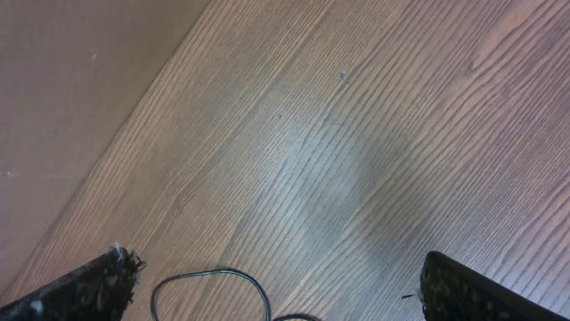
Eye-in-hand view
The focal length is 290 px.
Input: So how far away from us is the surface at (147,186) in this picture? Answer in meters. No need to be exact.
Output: Close to 0.46 meters.
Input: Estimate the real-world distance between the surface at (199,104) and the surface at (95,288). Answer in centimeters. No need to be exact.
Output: That's roughly 40 centimeters.
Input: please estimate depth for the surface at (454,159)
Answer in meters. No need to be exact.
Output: It's roughly 0.37 meters from the lens.
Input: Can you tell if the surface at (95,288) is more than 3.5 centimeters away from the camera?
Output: Yes.
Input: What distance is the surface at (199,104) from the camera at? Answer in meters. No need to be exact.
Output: It's roughly 0.45 meters from the lens.
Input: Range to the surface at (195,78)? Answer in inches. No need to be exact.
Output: 18 inches, roughly.
